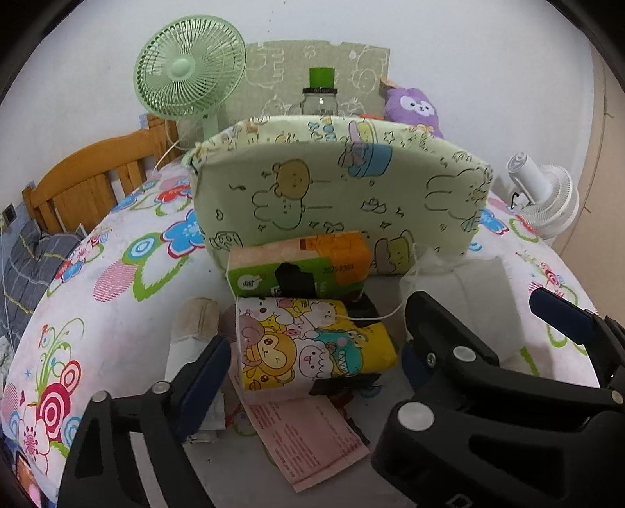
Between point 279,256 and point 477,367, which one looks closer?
point 477,367

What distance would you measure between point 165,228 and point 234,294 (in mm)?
189

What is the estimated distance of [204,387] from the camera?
74mm

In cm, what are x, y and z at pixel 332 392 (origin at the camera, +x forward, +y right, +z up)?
(10.5, 0.8, -5.6)

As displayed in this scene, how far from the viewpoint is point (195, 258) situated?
19.5cm

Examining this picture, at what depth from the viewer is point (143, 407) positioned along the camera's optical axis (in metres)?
0.051

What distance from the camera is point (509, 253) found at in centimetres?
20.8

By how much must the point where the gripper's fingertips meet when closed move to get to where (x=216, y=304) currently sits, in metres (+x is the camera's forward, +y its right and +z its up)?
(0.013, -0.062, 0.015)

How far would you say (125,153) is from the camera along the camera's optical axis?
1.512ft

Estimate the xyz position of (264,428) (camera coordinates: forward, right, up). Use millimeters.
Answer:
(92, -23, -71)

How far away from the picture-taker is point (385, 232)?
147mm

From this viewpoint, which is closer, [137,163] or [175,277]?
[175,277]

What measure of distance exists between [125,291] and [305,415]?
181mm

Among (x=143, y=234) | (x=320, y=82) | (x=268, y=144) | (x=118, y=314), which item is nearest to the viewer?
(x=268, y=144)

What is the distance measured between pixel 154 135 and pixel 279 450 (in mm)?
695

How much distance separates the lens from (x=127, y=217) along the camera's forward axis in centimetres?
26.4

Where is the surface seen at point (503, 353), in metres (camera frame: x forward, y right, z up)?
(0.106, 0.112, -0.048)

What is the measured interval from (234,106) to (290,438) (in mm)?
653

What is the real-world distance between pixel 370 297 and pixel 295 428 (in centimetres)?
10.0

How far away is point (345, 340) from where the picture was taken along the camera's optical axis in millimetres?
103

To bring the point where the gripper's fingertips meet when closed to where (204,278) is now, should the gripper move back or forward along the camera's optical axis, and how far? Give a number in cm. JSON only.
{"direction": "forward", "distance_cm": 4.7}

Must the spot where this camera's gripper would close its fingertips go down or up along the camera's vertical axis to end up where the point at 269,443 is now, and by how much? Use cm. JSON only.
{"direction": "down", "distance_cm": 4.2}

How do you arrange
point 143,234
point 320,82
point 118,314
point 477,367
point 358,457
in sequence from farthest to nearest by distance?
point 320,82, point 143,234, point 118,314, point 358,457, point 477,367

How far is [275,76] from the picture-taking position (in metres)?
0.433

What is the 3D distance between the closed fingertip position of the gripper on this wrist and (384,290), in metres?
0.066

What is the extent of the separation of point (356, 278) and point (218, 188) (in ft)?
0.291

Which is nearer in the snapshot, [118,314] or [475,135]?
[118,314]
